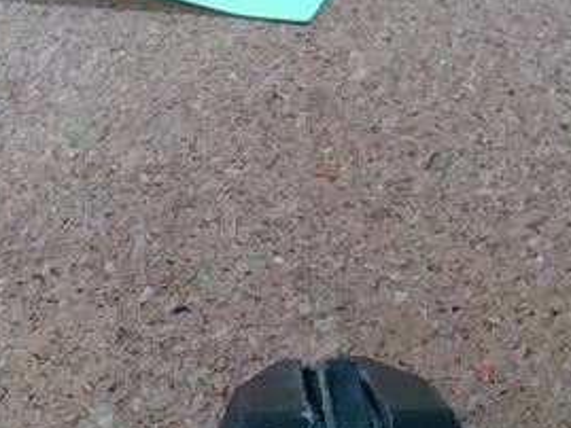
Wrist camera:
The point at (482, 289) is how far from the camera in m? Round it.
0.12 metres
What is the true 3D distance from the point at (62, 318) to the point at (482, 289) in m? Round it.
0.06 metres
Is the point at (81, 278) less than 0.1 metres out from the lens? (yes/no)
No
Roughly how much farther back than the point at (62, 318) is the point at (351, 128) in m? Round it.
0.02 metres
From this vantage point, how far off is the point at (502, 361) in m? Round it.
0.11 metres
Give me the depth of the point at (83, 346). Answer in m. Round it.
0.12 metres
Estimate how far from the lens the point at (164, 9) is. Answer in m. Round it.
0.18 metres
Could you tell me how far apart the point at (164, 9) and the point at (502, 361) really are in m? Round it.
0.11 metres
